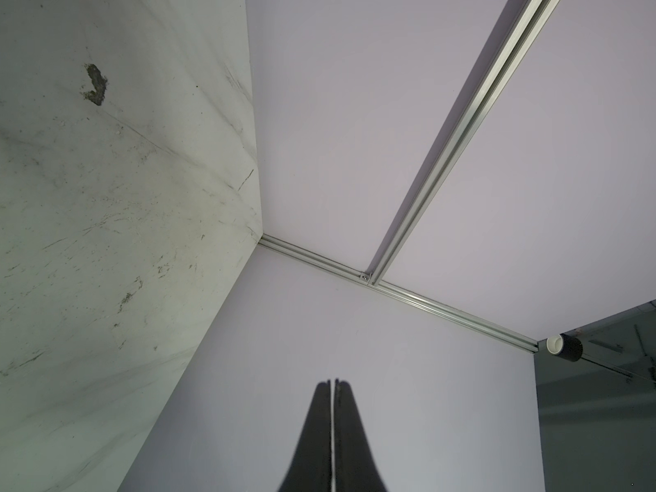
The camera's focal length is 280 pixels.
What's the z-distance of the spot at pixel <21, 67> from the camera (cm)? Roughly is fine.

20

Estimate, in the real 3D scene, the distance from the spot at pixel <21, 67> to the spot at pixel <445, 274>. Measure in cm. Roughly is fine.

81

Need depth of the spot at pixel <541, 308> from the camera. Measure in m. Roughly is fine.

0.74

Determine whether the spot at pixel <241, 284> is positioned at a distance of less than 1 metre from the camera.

Yes

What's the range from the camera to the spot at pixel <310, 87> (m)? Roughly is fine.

0.50

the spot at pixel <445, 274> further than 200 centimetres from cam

No

